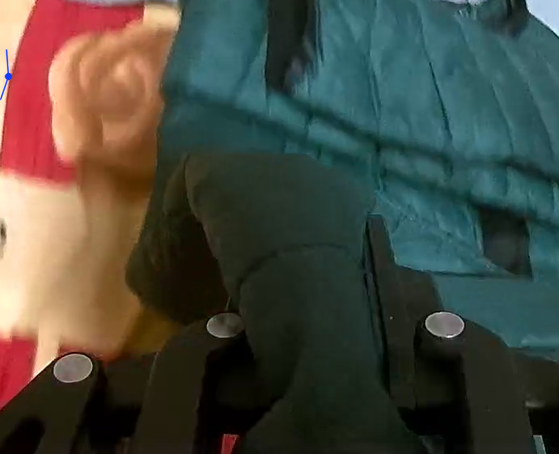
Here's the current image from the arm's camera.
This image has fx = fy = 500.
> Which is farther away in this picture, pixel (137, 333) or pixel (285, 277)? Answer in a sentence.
Pixel (137, 333), it's more distant.
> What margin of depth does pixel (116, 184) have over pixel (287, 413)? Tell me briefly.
by 19.3 cm
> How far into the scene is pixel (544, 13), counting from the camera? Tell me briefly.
Roughly 49.5 cm.
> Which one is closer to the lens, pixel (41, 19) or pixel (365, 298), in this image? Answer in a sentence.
The nearer one is pixel (365, 298).
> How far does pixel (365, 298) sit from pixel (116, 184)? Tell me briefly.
20.9 cm
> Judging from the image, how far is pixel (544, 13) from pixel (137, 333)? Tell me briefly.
approx 55.3 cm
